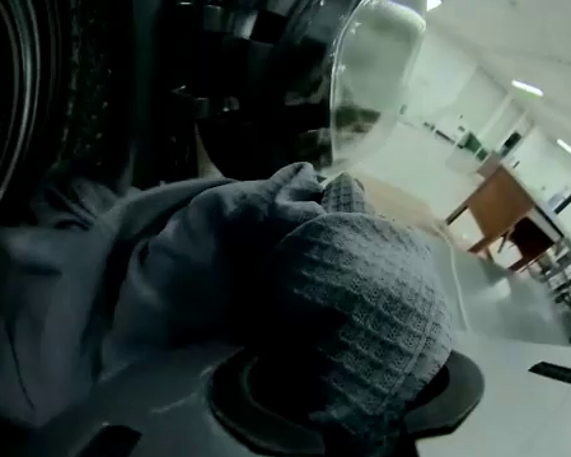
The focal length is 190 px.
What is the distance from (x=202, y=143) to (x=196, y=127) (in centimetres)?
1.9

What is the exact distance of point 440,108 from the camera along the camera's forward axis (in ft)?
11.688

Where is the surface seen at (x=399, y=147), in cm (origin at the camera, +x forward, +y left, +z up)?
(208.0, -145.3, 108.6)

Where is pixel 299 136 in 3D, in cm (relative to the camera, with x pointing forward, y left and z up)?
(18.6, -1.1, 9.4)

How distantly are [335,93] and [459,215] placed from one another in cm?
132.9

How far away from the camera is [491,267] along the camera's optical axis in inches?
26.71

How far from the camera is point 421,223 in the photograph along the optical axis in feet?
3.003

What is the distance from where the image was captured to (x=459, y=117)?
3.458 metres

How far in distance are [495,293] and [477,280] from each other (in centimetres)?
15.1

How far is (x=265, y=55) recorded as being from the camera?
117 millimetres

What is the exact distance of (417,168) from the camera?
5.864 feet

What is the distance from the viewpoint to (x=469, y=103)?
3099mm

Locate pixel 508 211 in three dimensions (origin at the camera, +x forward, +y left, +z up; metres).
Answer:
(0.553, -1.092, 0.074)

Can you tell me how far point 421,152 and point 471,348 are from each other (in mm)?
2813

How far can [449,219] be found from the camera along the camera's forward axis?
0.989 m

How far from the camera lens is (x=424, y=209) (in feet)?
3.750

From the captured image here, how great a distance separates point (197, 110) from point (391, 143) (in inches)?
101.64
